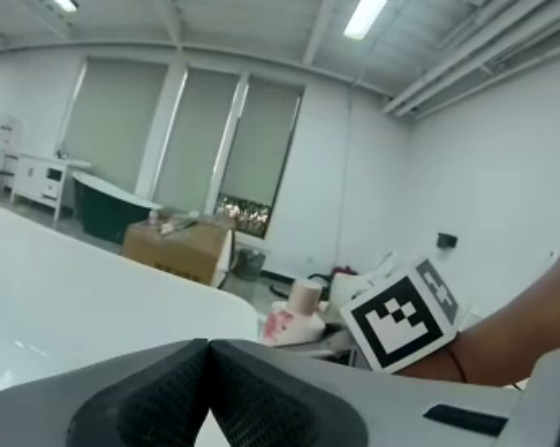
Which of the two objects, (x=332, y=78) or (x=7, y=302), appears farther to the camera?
(x=332, y=78)

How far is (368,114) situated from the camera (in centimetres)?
319.5

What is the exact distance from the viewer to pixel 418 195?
9.516 ft

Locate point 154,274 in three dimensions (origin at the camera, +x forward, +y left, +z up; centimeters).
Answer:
(66.3, 37.1, -15.9)

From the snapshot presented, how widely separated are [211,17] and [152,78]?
3.986 feet

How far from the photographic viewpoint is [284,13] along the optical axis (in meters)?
2.187

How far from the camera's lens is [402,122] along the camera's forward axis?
10.682ft

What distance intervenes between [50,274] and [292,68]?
3.459m

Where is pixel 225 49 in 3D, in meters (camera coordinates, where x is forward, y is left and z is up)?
(2.662, 0.554, 2.203)

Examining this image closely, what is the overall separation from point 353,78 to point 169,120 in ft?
7.935

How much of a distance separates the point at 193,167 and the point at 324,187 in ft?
5.624

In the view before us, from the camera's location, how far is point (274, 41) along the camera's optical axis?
8.807 feet

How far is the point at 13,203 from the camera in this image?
2065mm

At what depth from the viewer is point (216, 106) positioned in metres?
3.035

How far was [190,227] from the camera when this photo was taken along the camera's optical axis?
5.531ft

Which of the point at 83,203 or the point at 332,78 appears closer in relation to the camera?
the point at 83,203

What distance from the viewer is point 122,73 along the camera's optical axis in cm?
274.2

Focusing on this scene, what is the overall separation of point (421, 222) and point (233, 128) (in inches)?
98.78

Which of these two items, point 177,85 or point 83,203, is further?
point 177,85

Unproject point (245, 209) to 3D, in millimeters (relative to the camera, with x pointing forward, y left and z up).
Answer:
(3231, 450, 183)

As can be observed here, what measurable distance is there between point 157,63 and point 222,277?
10.415 feet
